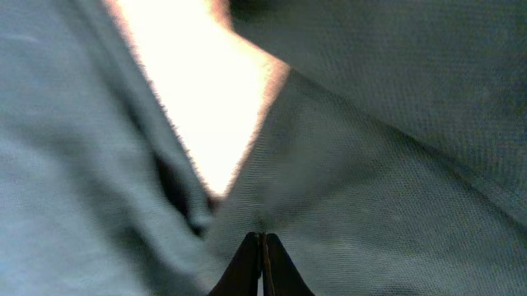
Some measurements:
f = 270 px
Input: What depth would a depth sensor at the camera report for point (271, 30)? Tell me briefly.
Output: Estimated at 0.079 m.
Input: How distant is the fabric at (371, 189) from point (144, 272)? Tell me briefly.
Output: Roughly 0.125 m in a straight line.
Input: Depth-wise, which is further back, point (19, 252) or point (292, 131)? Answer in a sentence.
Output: Point (19, 252) is further.
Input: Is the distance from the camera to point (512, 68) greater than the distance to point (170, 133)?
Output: No
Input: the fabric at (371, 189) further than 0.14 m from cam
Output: No
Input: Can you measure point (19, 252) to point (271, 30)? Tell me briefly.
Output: Just about 0.191 m.
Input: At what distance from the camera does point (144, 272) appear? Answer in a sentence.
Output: Point (144, 272) sits about 0.143 m away.
